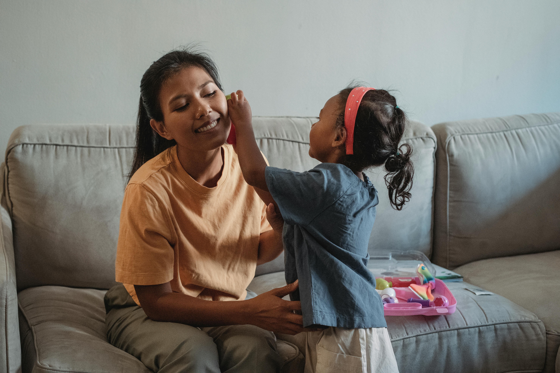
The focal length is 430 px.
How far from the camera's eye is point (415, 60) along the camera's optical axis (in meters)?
2.19

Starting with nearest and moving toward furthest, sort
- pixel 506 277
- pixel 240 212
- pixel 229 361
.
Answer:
1. pixel 229 361
2. pixel 240 212
3. pixel 506 277

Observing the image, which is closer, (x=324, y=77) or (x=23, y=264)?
(x=23, y=264)

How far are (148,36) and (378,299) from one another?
140 cm

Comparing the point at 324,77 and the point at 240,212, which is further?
the point at 324,77

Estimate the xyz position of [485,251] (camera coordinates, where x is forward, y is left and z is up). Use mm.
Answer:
(1846, -881, -278)

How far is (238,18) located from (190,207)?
1096mm

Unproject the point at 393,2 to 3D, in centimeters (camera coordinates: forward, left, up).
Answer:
(209, -55, 89)

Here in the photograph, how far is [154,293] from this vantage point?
1.03 metres

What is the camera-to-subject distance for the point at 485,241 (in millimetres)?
1838

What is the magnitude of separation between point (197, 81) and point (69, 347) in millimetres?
696

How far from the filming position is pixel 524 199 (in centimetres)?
186

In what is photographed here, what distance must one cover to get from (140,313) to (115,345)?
0.36 ft

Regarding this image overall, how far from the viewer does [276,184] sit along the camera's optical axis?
91cm

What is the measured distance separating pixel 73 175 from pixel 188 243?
59cm

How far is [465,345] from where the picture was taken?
125cm

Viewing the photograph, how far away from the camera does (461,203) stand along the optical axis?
1817 mm

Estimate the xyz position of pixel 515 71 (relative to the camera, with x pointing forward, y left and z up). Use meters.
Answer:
(2.38, -1.30, 0.64)

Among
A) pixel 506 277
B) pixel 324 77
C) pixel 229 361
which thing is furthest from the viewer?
pixel 324 77

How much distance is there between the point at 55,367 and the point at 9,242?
464 millimetres

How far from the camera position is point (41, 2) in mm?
1626

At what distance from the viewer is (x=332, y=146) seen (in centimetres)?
104

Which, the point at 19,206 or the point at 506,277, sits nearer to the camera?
the point at 19,206
